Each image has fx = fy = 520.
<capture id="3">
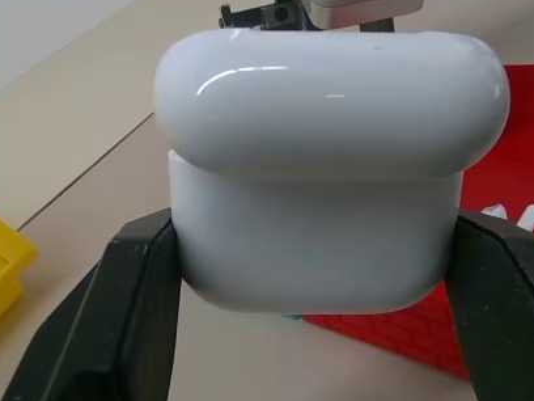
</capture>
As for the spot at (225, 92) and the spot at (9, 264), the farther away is the spot at (9, 264).
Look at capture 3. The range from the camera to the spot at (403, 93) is 68 mm.
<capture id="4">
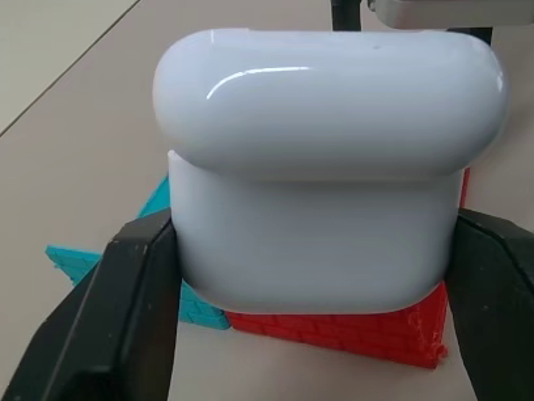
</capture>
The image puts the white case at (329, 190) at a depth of 81 mm.
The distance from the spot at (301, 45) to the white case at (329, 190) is 23 mm.
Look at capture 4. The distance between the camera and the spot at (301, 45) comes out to 70 mm.
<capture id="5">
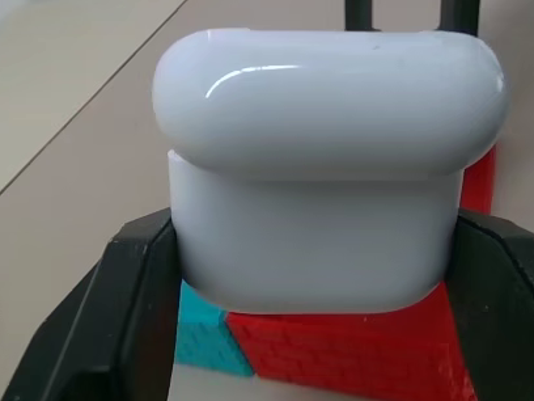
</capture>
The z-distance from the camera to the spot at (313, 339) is 153 mm.
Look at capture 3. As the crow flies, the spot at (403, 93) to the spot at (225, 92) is 23 mm.
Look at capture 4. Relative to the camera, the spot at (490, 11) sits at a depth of 113 mm.
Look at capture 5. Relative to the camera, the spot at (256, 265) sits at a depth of 88 mm.
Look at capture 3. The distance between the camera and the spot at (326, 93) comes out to 68 mm.
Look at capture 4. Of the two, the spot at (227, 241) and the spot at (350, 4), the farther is the spot at (350, 4).
